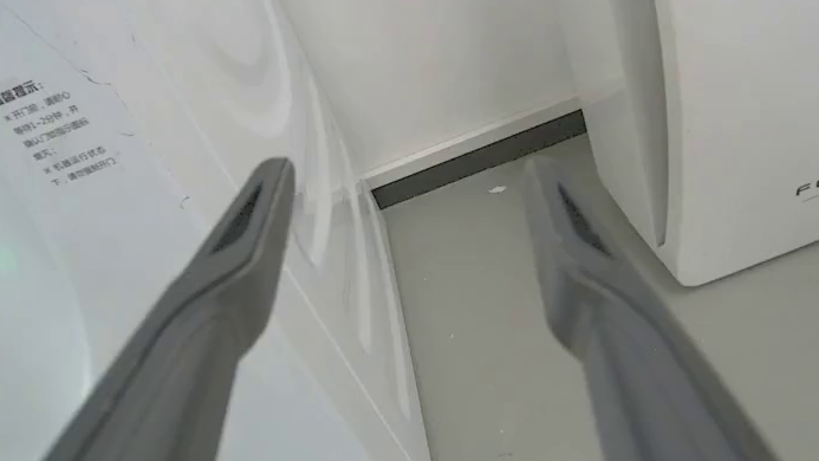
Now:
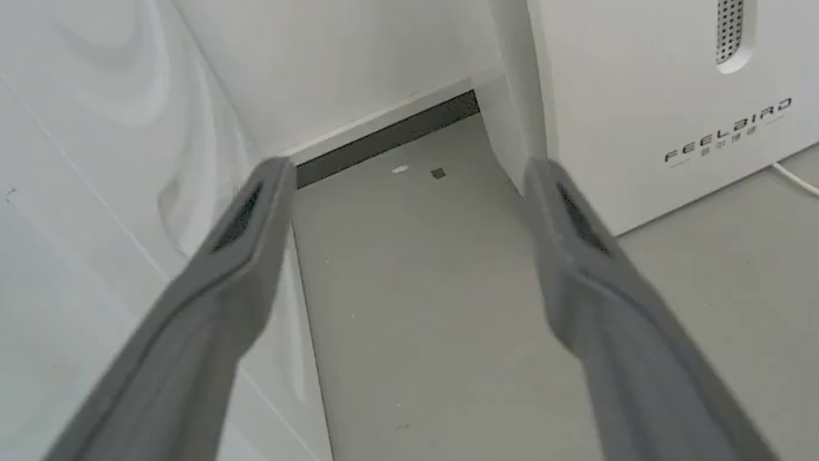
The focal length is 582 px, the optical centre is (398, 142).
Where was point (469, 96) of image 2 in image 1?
[576, 116]
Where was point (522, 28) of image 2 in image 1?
[650, 51]
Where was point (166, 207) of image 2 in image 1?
[295, 218]
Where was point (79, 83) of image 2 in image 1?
[227, 97]
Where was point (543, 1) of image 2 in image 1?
[678, 24]
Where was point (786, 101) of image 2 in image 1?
out of view
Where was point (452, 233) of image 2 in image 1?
hidden
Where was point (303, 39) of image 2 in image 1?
[408, 57]
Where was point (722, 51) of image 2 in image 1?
out of view
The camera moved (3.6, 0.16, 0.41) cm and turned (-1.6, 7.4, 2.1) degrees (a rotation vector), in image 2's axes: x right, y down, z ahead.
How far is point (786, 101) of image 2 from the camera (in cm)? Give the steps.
Same point in image 1: out of view, so can't triangulate
Depth ≈ 57.9 cm
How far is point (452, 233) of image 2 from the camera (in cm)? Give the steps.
Same point in image 1: hidden, so can't triangulate
Depth ≈ 73.7 cm
